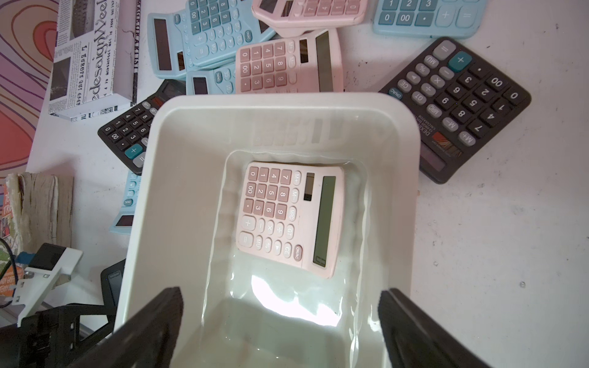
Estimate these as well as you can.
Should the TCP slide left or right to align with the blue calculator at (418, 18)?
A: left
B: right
B
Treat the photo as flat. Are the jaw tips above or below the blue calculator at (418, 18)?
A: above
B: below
B
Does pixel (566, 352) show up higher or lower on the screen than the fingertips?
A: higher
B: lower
B
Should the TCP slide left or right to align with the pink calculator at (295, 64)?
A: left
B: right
B
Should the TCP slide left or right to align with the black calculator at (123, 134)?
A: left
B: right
A
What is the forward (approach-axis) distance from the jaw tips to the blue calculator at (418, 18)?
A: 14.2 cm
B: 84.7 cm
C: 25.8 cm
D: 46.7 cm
C
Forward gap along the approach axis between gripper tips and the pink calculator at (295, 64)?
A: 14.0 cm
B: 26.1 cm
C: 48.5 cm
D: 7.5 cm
B
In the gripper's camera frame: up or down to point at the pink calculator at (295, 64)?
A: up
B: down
A
